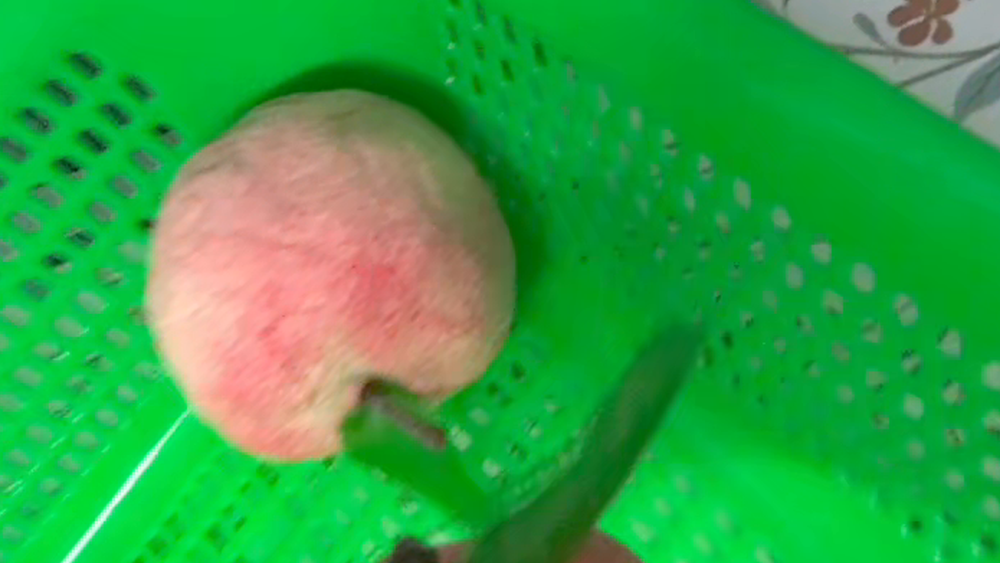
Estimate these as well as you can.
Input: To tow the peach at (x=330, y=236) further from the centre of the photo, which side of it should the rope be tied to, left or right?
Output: left
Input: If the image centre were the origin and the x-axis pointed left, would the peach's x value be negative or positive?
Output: positive
